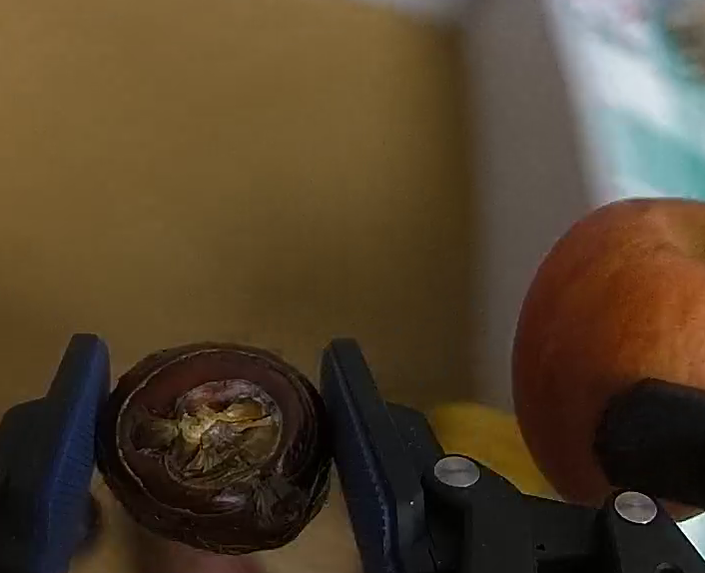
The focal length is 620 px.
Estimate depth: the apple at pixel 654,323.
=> approx. 10.4 centimeters
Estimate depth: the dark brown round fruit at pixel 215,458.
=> approx. 10.2 centimeters
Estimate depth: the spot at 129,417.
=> approx. 10.4 centimeters
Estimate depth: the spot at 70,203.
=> approx. 23.7 centimeters
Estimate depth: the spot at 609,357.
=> approx. 10.5 centimeters
